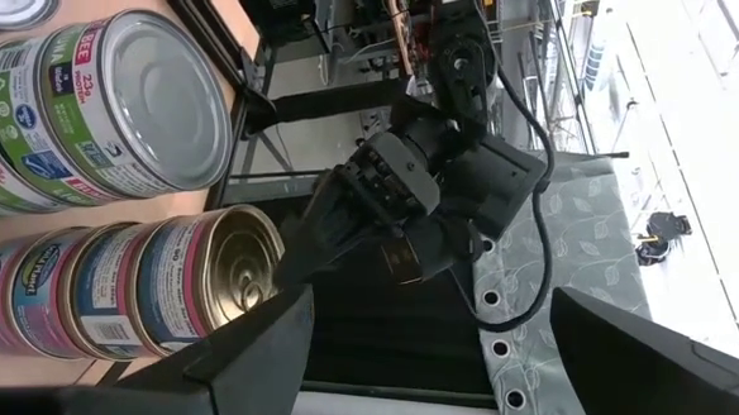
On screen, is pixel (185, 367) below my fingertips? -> yes
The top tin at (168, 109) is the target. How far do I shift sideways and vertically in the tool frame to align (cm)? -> 12 cm to the left, then 4 cm up
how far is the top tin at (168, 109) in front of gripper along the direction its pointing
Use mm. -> 105 mm
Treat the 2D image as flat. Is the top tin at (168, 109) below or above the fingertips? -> above
